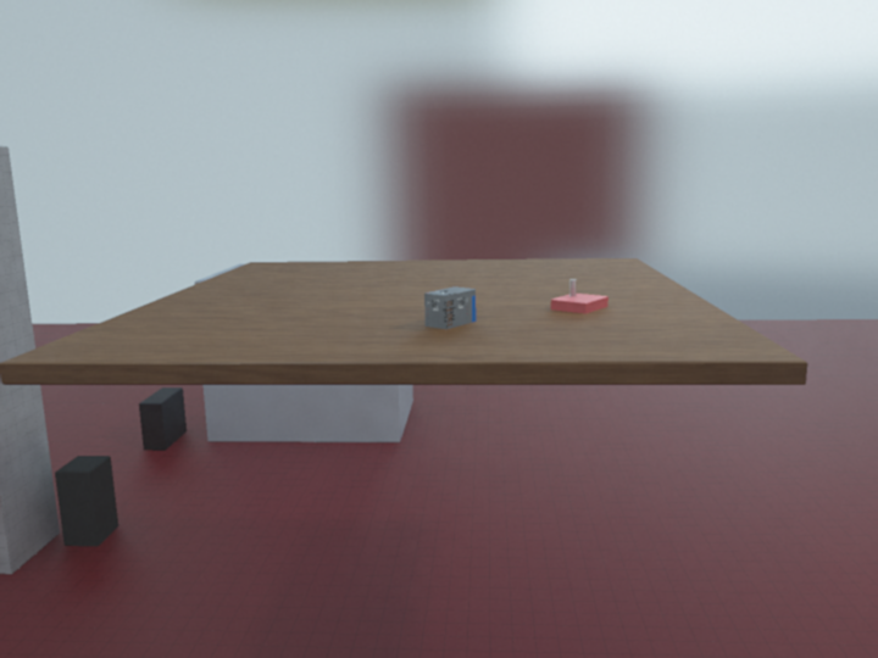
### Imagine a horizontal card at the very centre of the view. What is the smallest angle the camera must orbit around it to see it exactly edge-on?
12°.

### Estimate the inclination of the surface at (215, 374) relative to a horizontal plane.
90°.

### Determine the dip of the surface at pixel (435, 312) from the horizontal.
90°.

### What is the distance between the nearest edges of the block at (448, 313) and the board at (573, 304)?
6 in.

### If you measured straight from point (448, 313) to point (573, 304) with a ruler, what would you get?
9 in.

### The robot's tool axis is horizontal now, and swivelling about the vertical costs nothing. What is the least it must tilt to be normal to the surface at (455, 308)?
0°.

